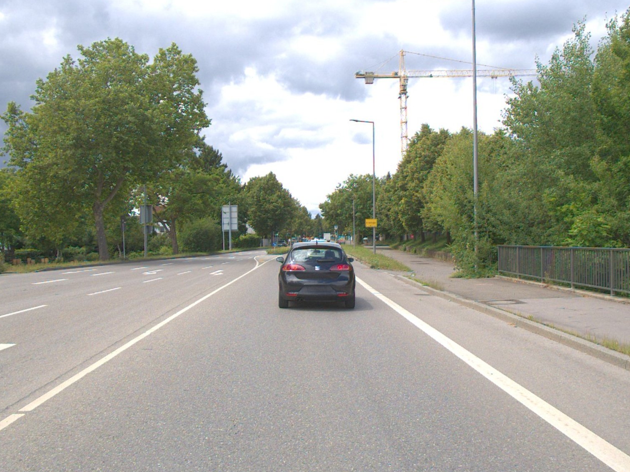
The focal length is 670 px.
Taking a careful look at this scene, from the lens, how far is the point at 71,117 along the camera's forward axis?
3982cm

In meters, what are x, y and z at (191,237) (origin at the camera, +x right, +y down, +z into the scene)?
(-13.28, 0.16, 72.32)

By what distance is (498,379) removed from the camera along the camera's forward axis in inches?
293

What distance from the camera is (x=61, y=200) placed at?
42159mm

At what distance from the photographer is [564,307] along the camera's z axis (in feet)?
44.6

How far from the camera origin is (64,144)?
4020 cm

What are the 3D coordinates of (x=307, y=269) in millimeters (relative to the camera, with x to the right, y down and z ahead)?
(-148, 678, 14147)

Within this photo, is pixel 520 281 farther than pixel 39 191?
No

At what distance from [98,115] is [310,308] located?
111ft

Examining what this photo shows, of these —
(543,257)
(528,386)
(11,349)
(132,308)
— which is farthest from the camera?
(543,257)

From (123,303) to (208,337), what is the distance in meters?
6.12

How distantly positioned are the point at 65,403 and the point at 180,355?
8.93ft

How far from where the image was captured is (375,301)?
17.1 m

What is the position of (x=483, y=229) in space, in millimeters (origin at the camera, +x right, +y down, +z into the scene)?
(6170, -224, 24798)

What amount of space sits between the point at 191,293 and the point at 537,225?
44.7ft

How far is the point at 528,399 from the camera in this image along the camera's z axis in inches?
258

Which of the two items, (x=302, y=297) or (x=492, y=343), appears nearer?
(x=492, y=343)

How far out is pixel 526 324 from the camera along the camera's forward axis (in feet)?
38.0

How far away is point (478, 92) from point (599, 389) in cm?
2002

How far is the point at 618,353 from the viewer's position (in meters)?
8.45

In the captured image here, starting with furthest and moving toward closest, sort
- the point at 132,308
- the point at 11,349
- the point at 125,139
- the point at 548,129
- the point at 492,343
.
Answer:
the point at 125,139
the point at 548,129
the point at 132,308
the point at 492,343
the point at 11,349

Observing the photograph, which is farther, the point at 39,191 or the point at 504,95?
the point at 39,191

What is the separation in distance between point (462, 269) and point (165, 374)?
20964mm
